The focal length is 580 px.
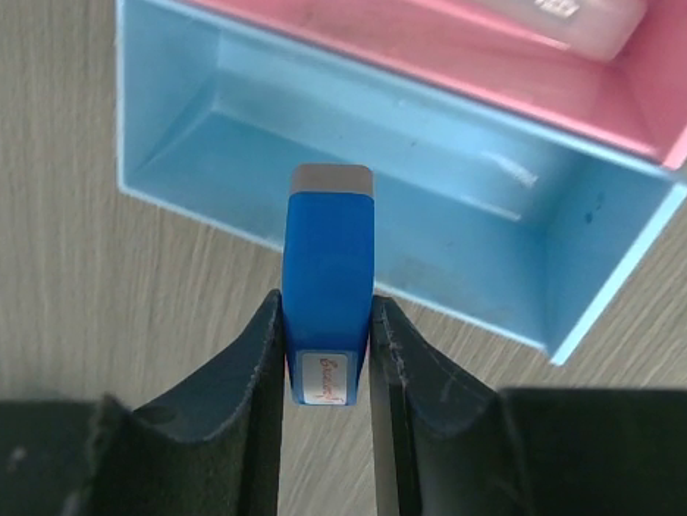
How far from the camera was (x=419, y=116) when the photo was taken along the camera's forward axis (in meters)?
0.23

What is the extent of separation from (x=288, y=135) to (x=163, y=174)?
0.204 ft

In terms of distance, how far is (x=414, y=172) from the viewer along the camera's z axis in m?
0.25

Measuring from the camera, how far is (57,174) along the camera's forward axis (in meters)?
0.31

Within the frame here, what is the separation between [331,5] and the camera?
0.600 ft

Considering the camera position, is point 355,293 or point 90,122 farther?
point 90,122

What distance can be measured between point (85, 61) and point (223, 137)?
0.08 m

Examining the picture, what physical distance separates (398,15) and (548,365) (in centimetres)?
18.7

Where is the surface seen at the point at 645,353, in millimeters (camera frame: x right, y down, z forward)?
(142, 45, 271)

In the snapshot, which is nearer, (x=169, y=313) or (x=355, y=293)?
(x=355, y=293)

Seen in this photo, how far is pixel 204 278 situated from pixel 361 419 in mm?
126

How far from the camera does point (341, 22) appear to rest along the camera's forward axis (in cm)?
17.2

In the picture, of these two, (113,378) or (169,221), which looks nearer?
(169,221)

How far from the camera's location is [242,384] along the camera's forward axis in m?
0.09

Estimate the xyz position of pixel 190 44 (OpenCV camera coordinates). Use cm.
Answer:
(-5.7, -7.9, 21.1)

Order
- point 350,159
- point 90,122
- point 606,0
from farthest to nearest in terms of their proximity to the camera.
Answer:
point 90,122 → point 350,159 → point 606,0

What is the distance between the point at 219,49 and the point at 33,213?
0.17 metres

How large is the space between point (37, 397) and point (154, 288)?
0.18m

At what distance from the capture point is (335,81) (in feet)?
0.77

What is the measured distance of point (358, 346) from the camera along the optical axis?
0.426 feet

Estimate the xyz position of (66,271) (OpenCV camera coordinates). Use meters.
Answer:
(-0.167, 0.008, 0.348)

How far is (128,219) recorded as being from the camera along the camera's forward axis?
31.2 cm

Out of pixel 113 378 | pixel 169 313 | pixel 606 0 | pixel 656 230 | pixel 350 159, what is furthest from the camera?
pixel 113 378
